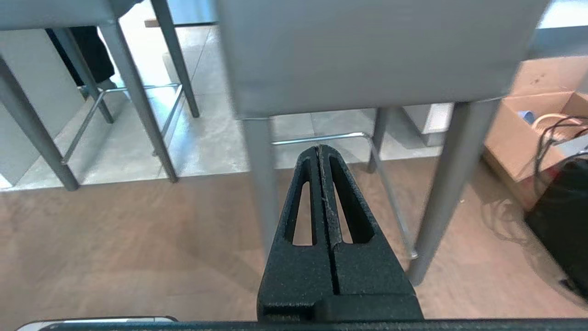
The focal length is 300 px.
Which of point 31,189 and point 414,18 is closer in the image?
point 414,18

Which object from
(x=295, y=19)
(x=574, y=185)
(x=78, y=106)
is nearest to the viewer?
(x=295, y=19)

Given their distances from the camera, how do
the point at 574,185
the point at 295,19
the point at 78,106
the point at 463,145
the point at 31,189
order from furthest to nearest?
the point at 78,106 → the point at 31,189 → the point at 574,185 → the point at 463,145 → the point at 295,19

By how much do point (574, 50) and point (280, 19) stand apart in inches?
49.16

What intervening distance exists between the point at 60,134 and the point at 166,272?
0.923 metres

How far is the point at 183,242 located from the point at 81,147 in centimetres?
69.3

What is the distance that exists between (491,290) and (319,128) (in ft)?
2.625

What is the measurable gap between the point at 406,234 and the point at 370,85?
467mm

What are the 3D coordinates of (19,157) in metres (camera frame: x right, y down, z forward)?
(-1.001, -0.034, 1.065)

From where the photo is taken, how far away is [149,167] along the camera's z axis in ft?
3.581

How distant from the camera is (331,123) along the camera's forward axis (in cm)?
126.6

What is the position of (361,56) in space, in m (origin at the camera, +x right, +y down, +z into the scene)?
(0.076, -0.125, 0.336)

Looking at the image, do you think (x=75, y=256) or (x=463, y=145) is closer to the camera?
(x=463, y=145)

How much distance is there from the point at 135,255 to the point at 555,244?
1.139 metres

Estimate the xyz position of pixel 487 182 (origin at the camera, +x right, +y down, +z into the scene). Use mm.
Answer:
(651, 52, 989)

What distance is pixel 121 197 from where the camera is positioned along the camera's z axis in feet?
3.226

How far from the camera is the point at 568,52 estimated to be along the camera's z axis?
1020mm

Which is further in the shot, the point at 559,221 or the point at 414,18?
the point at 559,221

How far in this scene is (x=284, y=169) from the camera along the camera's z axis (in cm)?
107.0

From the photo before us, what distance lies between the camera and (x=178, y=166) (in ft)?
3.587

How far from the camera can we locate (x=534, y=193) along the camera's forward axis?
835 mm

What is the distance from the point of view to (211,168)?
1.080m

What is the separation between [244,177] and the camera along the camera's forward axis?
104.9 centimetres
